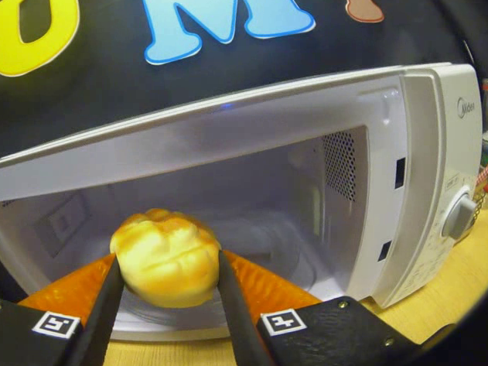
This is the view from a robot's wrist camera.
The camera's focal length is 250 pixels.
The estimated depth of the golden bun at pixel <164, 258> from the camera is 122 mm.
The camera is separated from the open white microwave at pixel <366, 176> by 152 mm.
Along the camera's viewing axis, the point at <30, 79> is 324 mm out.
The scene depth at the point at <154, 334> is 186 mm.
The scene depth at the point at <137, 260> is 119 mm.
The scene depth at the point at <153, 95> is 389 mm.
As far as I can tell, the point at <73, 97> is 361 mm from the camera.
The vector from the point at <153, 95> to the golden bun at pixel <164, 258> has a length of 362 mm.
